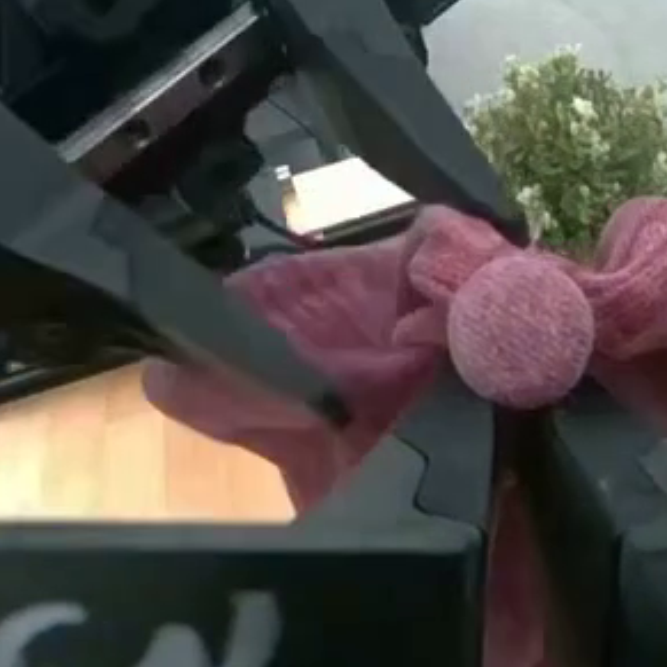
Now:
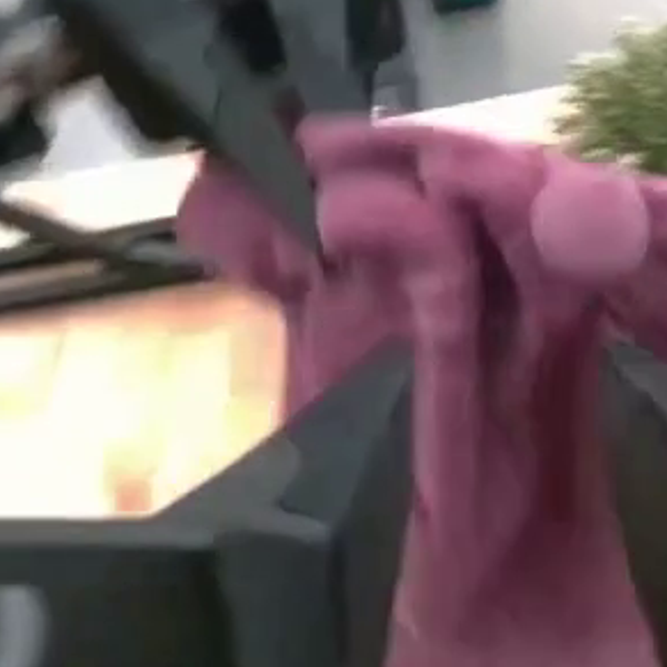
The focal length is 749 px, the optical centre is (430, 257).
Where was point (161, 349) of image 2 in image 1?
[90, 442]
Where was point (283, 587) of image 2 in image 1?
on the gripper
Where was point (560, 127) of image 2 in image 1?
hidden
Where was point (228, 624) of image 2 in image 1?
on the gripper
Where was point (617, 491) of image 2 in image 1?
on the gripper
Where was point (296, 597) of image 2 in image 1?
on the gripper
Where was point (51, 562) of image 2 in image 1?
on the gripper
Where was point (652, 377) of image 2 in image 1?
on the gripper
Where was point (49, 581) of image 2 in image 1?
on the gripper
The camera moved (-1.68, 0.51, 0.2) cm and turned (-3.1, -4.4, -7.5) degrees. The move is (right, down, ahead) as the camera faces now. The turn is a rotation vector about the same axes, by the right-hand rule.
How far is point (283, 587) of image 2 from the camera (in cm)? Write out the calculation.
Match in image 1: it moves with the camera, so can't triangulate
Depth: about 5.0 cm
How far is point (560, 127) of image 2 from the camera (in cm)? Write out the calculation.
Match in image 1: hidden, so can't triangulate
Depth: about 46.8 cm
